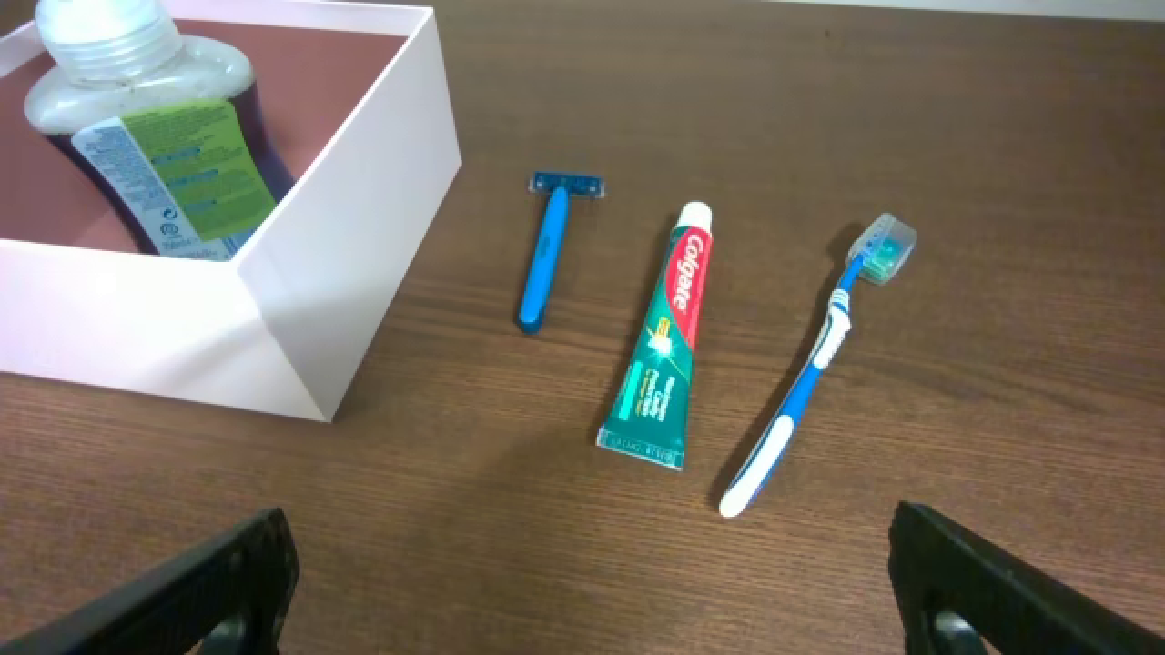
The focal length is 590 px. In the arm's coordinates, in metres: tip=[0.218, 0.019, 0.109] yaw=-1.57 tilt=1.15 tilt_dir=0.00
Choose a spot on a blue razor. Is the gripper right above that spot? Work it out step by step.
Blue razor: at (565, 184)
Spot straight below the gripper: below the picture
Gap right in the picture ≈ -0.009 m
Gap up in the picture ≈ 0.248 m
Picture right, in the arm's axes = (cos(yaw), sin(yaw)) = (cos(-1.57), sin(-1.57)) = (0.001, -1.000)
Picture up, in the arm's axes = (-sin(yaw), cos(yaw)) = (1.000, 0.001)
Move = gap right * picture right + gap up * picture up = -0.009 * (0.001, -1.000) + 0.248 * (1.000, 0.001) = (0.248, 0.009) m
Target = tip + move = (0.218, 0.019) + (0.248, 0.009) = (0.466, 0.028) m
Length of the move = sqrt(0.248^2 + 0.009^2) = 0.248 m
Lined up (within 0.02 m)? 0.248 >= 0.02, so no
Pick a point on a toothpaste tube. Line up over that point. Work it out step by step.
Toothpaste tube: at (645, 426)
Spot straight below the gripper: below the picture
Gap right in the picture ≈ 0.026 m
Gap up in the picture ≈ 0.088 m
Picture right, in the arm's axes = (cos(yaw), sin(yaw)) = (cos(-1.57), sin(-1.57)) = (0.001, -1.000)
Picture up, in the arm's axes = (-sin(yaw), cos(yaw)) = (1.000, 0.001)
Move = gap right * picture right + gap up * picture up = 0.026 * (0.001, -1.000) + 0.088 * (1.000, 0.001) = (0.088, -0.026) m
Target = tip + move = (0.218, 0.019) + (0.088, -0.026) = (0.306, -0.007) m
Length of the move = sqrt(0.088^2 + (-0.026)^2) = 0.092 m
Lined up already (within 0.02 m)? 0.092 >= 0.02, so no
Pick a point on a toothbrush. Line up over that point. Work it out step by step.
Toothbrush: at (880, 251)
Spot straight below the gripper: below the picture
Gap right in the picture ≈ 0.150 m
Gap up in the picture ≈ 0.186 m
Picture right, in the arm's axes = (cos(yaw), sin(yaw)) = (cos(-1.57), sin(-1.57)) = (0.001, -1.000)
Picture up, in the arm's axes = (-sin(yaw), cos(yaw)) = (1.000, 0.001)
Move = gap right * picture right + gap up * picture up = 0.150 * (0.001, -1.000) + 0.186 * (1.000, 0.001) = (0.186, -0.150) m
Target = tip + move = (0.218, 0.019) + (0.186, -0.150) = (0.404, -0.131) m
Length of the move = sqrt(0.186^2 + (-0.150)^2) = 0.239 m
Lined up already (within 0.02 m)? 0.239 >= 0.02, so no
